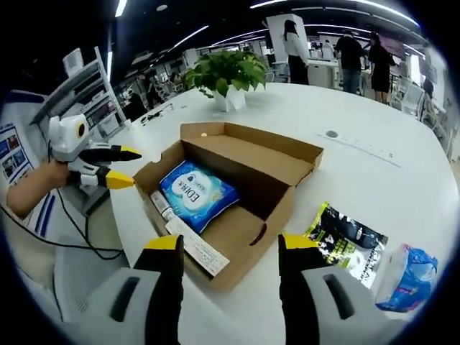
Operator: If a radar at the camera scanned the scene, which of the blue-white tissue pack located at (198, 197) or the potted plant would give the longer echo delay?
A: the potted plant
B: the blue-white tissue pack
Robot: A: the potted plant
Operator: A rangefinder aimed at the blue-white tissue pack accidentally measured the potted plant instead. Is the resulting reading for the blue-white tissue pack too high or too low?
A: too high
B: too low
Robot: A: too high
